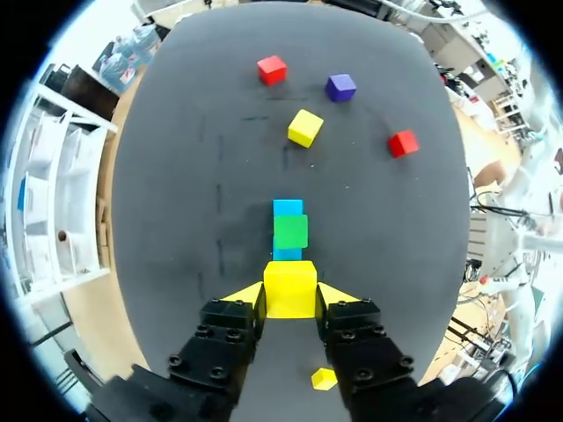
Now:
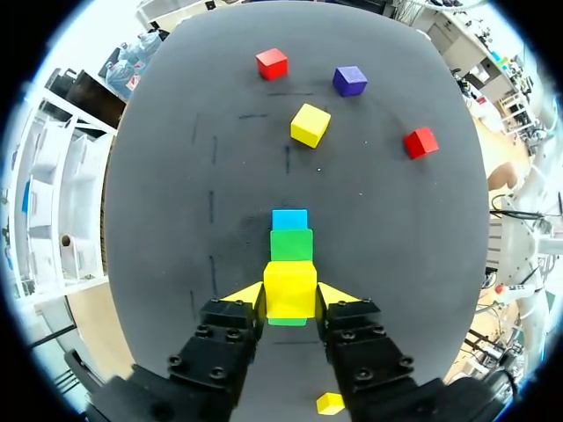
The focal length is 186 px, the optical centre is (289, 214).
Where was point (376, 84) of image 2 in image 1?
[365, 90]
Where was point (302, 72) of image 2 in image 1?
[298, 78]
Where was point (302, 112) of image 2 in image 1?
[298, 117]
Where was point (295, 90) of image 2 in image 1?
[292, 95]
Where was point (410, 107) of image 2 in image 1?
[396, 111]
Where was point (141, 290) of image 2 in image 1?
[147, 280]
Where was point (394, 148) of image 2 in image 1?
[380, 148]
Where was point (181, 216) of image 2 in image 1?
[189, 208]
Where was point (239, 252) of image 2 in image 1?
[243, 239]
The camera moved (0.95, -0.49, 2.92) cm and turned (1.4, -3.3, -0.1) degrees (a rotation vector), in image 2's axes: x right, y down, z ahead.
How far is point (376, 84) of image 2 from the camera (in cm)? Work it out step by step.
Same point in image 1: (365, 90)
Lens distortion: too large to triangulate
Depth by eye: about 19.8 cm
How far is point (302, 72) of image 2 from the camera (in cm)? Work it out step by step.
Same point in image 1: (298, 78)
Lens distortion: too large to triangulate
Depth by eye: about 19.8 cm
